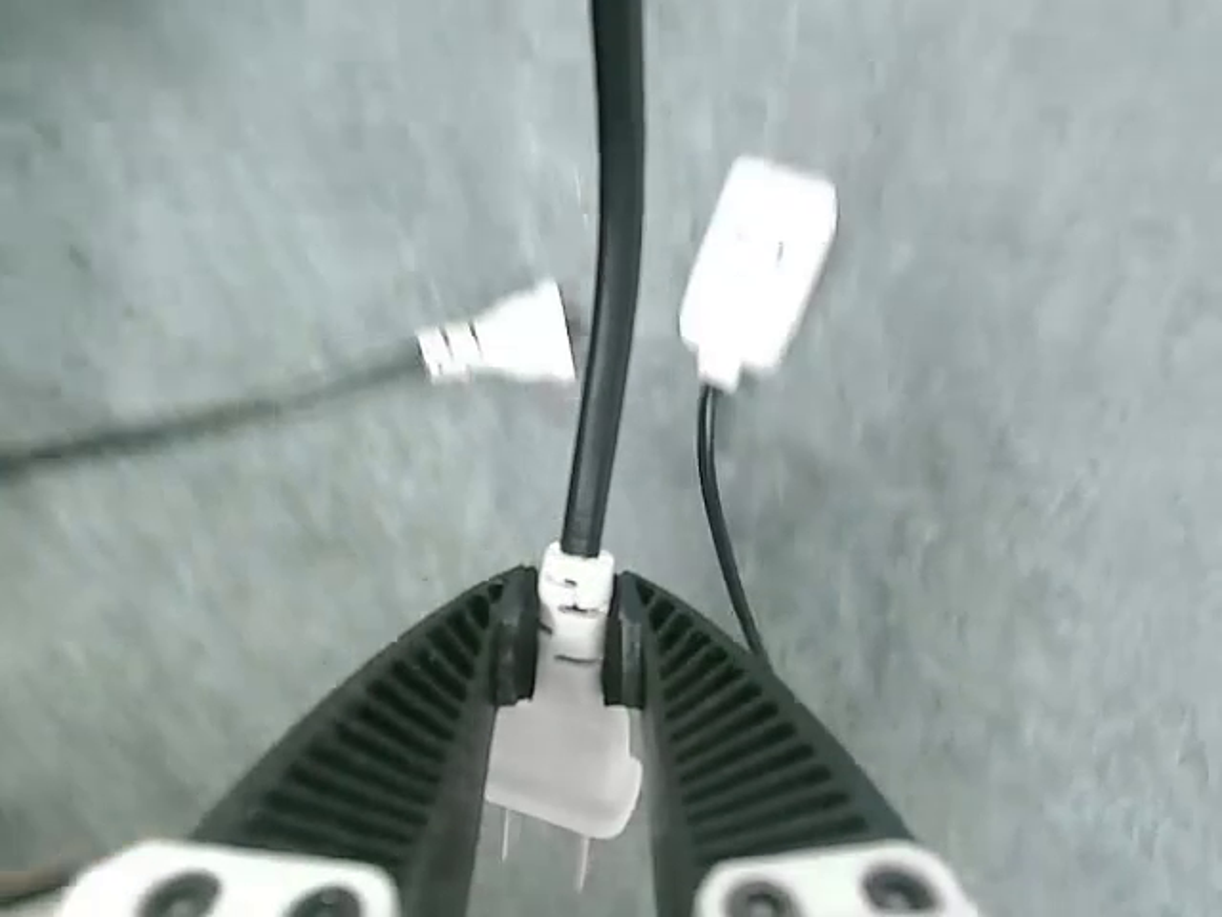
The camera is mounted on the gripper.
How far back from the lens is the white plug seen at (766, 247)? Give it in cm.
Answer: 24.5 cm.
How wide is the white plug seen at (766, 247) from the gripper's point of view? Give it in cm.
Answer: 3.4 cm.
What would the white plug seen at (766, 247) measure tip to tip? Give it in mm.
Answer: 67 mm.
